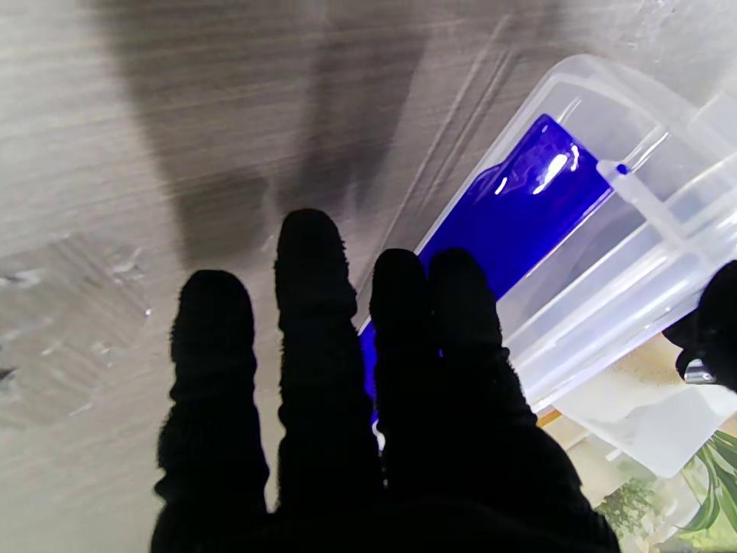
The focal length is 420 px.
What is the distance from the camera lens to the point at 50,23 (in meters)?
0.076

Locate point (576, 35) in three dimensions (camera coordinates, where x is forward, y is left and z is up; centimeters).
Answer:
(13.7, -7.2, 8.3)

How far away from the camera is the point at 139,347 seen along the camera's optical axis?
15.6cm

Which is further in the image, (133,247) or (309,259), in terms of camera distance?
(133,247)

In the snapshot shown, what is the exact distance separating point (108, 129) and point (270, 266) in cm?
7.0

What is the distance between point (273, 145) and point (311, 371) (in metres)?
0.062

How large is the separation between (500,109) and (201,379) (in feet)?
0.422

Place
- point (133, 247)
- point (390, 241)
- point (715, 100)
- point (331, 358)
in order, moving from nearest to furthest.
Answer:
point (331, 358), point (133, 247), point (390, 241), point (715, 100)

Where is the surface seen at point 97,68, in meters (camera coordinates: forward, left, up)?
(0.085, 0.052, 0.040)

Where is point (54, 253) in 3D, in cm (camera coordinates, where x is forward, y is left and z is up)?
(11.1, 7.8, 0.6)

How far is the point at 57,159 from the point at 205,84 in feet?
0.114

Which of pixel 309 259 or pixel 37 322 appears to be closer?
pixel 309 259

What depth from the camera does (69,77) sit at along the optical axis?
0.274ft

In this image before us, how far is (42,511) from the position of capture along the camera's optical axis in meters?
0.215

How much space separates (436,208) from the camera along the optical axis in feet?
0.584

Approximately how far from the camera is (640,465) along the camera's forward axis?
1.685ft

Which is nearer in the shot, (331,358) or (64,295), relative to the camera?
(331,358)

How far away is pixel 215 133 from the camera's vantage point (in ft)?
0.347

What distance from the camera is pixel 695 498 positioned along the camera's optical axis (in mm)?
477

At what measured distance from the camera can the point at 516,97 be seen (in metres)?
0.146

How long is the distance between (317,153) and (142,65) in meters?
0.049

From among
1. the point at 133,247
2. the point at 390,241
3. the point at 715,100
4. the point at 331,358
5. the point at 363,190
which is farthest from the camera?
the point at 715,100

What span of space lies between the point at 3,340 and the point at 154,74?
90 mm
